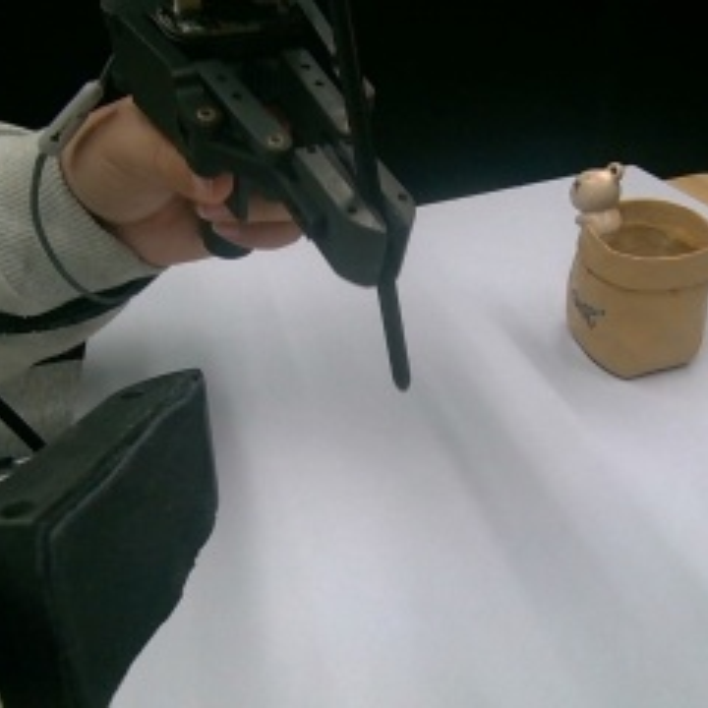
Would a 10 cm slot accommodate the tan cup widthwise?

Yes

Please estimate the real-world length of the tan cup, taking its longest visible dimension. Use a full sentence.

Measured end to end, the tan cup is approximately 10.4 cm.

